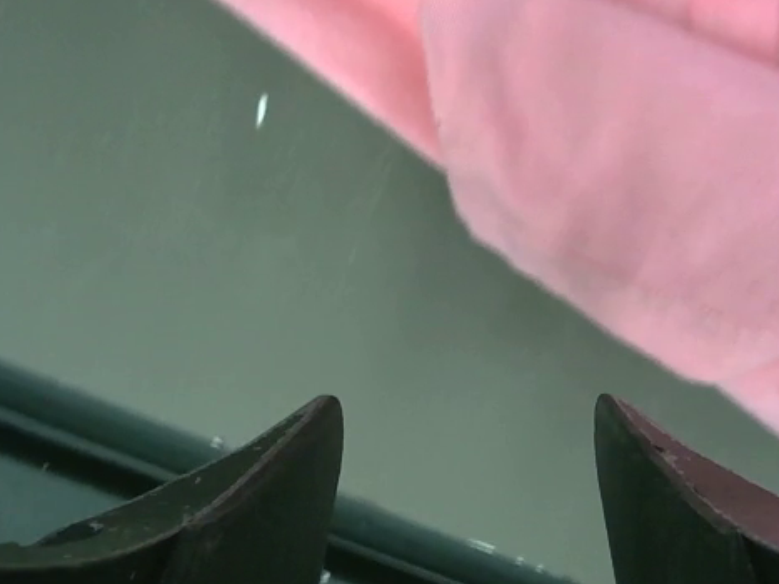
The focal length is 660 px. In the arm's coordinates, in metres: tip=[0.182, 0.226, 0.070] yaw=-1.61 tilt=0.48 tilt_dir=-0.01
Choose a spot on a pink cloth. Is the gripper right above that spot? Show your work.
Pink cloth: pixel (729, 125)
Where the gripper would land: (472, 309)
Error right in the picture ≈ 0.066 m
Error up in the picture ≈ 0.059 m
Picture right, in the arm's axes = (cos(yaw), sin(yaw)) = (cos(-1.61), sin(-1.61)) = (-0.039, -0.999)
Picture up, in the arm's axes = (-sin(yaw), cos(yaw)) = (0.999, -0.039)
Move = error right × picture right + error up × picture up = 0.066 × (-0.039, -0.999) + 0.059 × (0.999, -0.039) = (0.056, -0.068) m
Target = tip + move = (0.182, 0.226) + (0.056, -0.068) = (0.238, 0.158) m
Length of the move = √(0.056² + (-0.068)²) = 0.088 m
Lined up (within 0.02 m)? 0.088 ≥ 0.02, so no
